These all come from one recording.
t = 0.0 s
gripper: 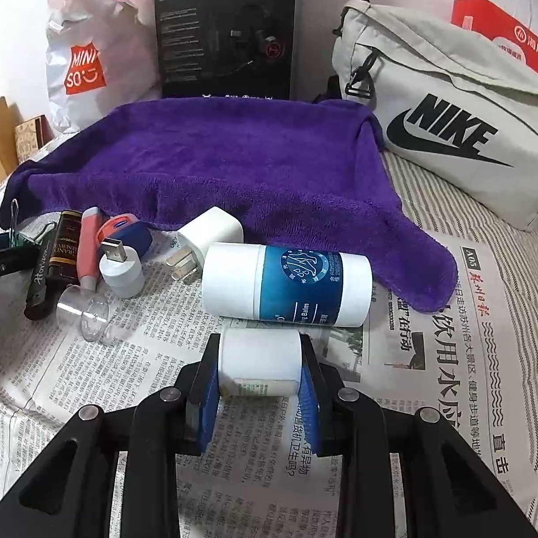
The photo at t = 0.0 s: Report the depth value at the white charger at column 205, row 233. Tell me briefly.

It's roughly 5.6 inches from the lens.

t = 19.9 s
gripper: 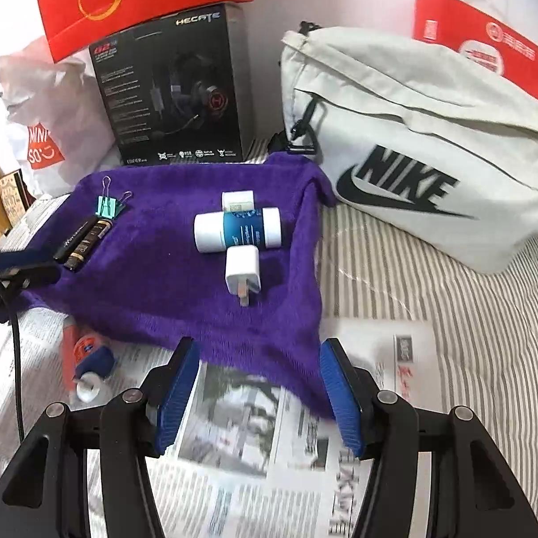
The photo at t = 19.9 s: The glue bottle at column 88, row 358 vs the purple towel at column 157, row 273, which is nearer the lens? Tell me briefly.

The glue bottle is closer.

